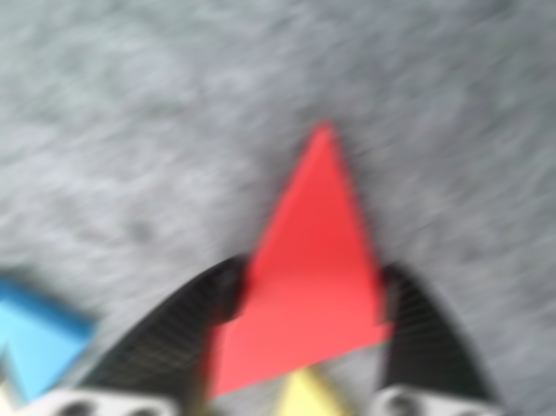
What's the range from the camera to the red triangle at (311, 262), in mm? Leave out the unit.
113
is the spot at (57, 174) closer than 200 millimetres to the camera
Yes
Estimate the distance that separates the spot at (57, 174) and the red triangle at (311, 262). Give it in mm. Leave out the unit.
73
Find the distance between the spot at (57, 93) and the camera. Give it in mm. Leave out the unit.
99
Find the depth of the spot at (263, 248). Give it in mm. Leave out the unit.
113
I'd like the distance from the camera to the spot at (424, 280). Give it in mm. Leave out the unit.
120
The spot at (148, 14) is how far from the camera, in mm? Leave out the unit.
91
